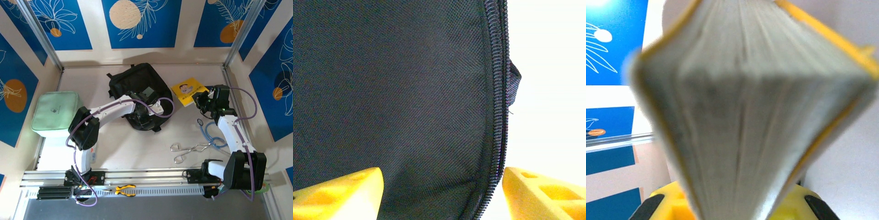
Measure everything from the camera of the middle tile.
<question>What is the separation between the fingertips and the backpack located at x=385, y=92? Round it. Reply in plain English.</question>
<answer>Measured at the fingertips, my distance to the backpack located at x=385, y=92 is 2 in.</answer>
